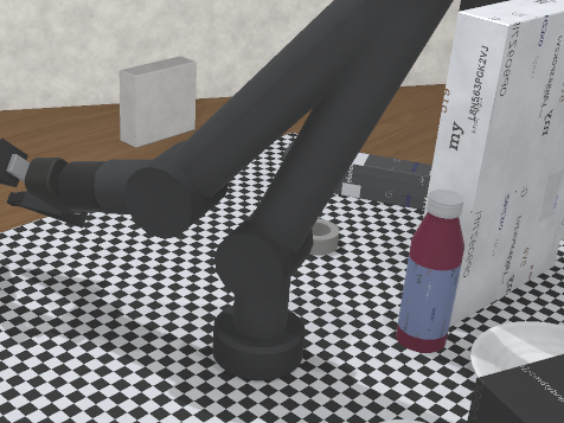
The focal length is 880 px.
Verify: the bottle @ (431,275) has smaller depth from the camera than point (403,1).
(A) No
(B) Yes
Answer: A
From this vantage point, how far off is the box @ (518,130)?
(A) 31.2 inches
(B) 145.4 inches
(C) 67.4 inches
Answer: A
Say the depth of point (74,186).
(A) 15.4 inches
(B) 55.7 inches
(C) 29.3 inches
(D) 8.1 inches
Answer: C
How far apart are the bottle @ (431,275) and the box @ (518,130) in real space, point to point?
(A) 12.6 inches
(B) 6.0 inches
(C) 26.6 inches
Answer: B
Please compute the straight-line distance between point (74,186) and point (532,45).
(A) 11.0 inches
(B) 16.0 inches
Answer: B
Going by depth from the camera, is point (128,170) the nearer one relative to point (203,243)?
(A) Yes
(B) No
Answer: A
